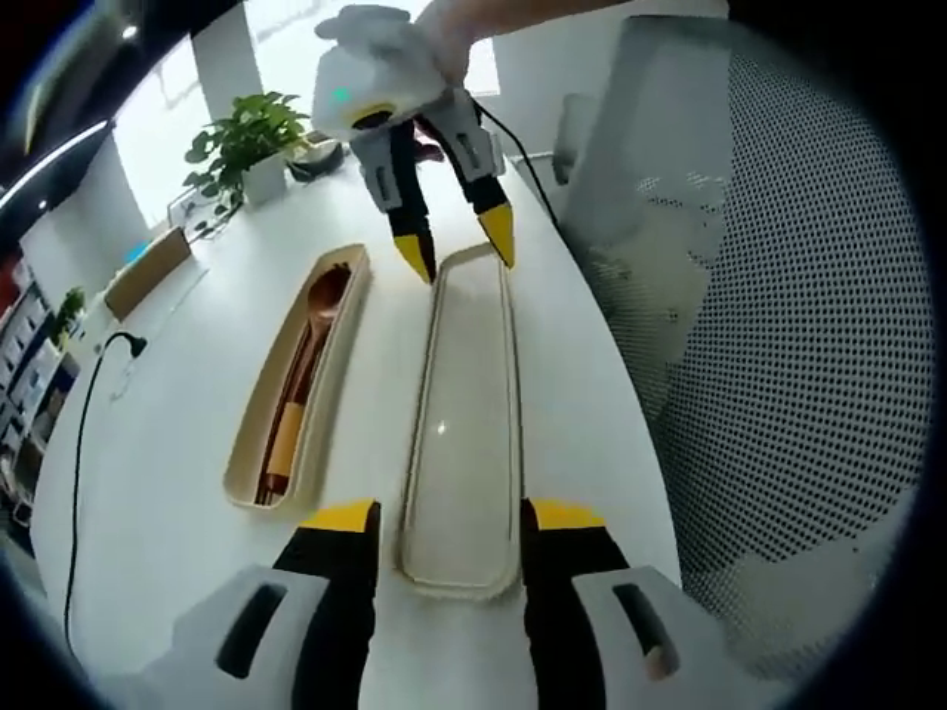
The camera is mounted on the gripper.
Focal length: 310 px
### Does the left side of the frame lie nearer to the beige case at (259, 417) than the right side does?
Yes.

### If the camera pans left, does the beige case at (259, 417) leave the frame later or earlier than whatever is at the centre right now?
Later.

